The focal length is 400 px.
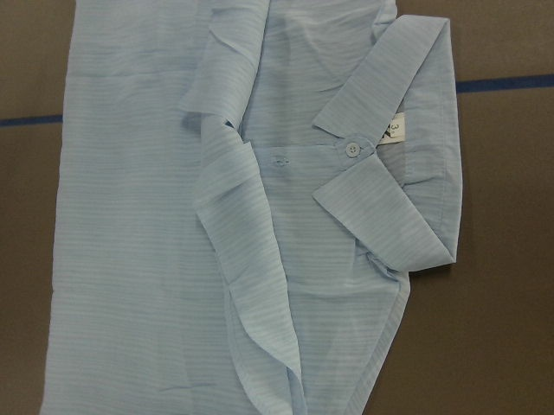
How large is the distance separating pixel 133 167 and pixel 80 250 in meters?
0.107

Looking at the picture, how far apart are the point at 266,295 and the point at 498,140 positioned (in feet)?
0.739

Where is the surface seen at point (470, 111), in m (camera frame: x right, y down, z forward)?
(0.153, -0.076, 0.319)

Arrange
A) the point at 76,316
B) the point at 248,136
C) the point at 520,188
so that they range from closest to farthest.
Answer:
the point at 520,188, the point at 248,136, the point at 76,316

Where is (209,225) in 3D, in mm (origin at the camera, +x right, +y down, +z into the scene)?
(-65, 18, 374)

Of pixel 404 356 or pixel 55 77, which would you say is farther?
pixel 55 77

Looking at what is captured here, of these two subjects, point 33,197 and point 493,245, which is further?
point 33,197

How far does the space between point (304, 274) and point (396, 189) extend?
4.13 inches

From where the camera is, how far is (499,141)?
1.011ft

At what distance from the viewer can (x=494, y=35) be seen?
321 mm

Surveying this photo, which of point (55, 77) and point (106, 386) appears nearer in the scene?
point (106, 386)

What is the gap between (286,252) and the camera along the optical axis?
1.163 ft

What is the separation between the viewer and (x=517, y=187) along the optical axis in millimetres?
299

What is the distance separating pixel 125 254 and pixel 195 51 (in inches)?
8.74

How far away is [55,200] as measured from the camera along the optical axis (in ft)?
1.487

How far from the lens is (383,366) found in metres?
0.312

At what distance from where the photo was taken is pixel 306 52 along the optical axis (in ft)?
1.228

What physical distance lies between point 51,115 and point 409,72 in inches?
15.93

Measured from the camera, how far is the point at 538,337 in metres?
0.281

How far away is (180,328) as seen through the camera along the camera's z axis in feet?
1.227

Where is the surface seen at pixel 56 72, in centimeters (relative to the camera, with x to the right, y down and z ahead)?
(-26.8, -16.3, 48.3)

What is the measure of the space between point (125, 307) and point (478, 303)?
1.040 feet

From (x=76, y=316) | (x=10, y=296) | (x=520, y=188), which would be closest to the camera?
(x=520, y=188)
